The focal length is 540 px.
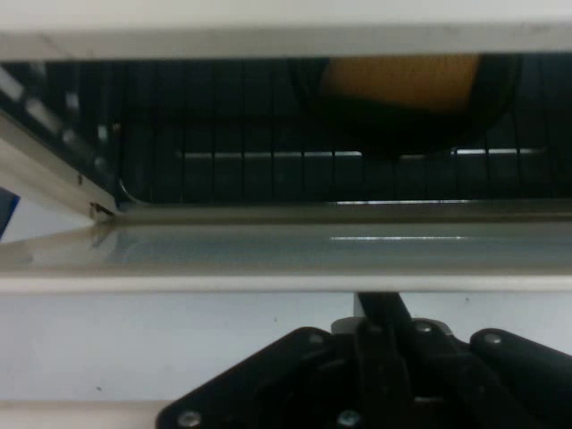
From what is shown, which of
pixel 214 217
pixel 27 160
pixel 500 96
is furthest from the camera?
pixel 214 217

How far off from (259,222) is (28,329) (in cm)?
21.2

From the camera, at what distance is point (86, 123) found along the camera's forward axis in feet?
1.148

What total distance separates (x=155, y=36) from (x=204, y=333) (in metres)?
0.316

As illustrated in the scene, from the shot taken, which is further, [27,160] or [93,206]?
[93,206]

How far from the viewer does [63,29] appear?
15.5 cm

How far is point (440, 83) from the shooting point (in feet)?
1.155

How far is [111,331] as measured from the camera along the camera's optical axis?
0.438 metres

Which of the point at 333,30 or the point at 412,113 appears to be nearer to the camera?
the point at 333,30

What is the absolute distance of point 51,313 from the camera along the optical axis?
0.444m

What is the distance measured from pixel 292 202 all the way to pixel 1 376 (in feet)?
0.883

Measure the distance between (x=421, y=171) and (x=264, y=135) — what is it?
127 millimetres

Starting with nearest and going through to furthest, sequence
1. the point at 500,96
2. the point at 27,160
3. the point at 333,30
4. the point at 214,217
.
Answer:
1. the point at 333,30
2. the point at 27,160
3. the point at 500,96
4. the point at 214,217

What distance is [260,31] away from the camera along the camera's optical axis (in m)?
0.153

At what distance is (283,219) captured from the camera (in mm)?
402

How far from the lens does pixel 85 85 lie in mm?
350

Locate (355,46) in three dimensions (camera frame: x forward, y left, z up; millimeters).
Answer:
(158, -20, 49)

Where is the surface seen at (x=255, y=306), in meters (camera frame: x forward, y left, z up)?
(0.437, 0.025, -0.075)

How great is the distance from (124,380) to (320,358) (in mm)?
344

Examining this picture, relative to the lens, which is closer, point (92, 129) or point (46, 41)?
point (46, 41)

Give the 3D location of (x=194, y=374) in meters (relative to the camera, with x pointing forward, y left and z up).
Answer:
(0.427, 0.072, -0.127)

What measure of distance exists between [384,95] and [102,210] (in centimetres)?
21.5

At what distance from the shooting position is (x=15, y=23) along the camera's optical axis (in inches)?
6.07
